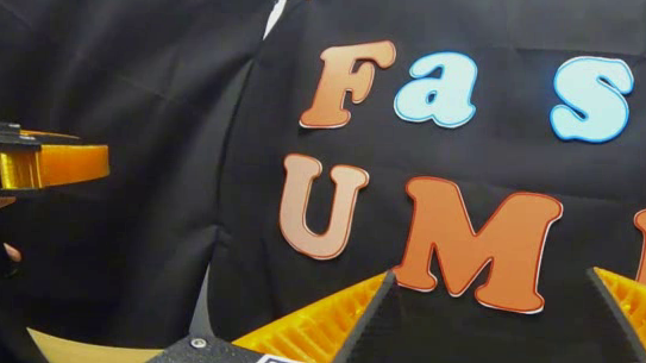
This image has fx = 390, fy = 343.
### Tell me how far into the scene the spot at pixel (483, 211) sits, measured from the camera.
72.3 cm

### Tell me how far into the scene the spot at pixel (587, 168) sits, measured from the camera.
59.8 cm

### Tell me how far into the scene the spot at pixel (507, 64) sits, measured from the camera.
73.6 cm

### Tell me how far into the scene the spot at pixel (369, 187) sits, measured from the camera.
89.5 cm

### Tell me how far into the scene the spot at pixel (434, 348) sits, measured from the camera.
77.5 cm

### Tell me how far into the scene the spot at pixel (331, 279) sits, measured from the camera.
93.9 cm

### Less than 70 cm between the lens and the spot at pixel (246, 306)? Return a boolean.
false

